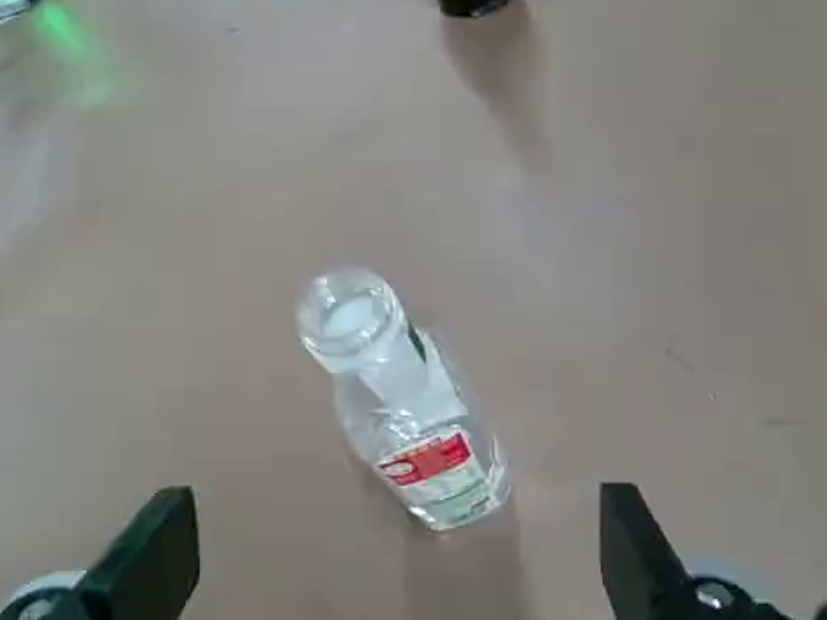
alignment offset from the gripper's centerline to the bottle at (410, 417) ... left by 1 cm; down by 3 cm
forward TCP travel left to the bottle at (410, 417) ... 13 cm
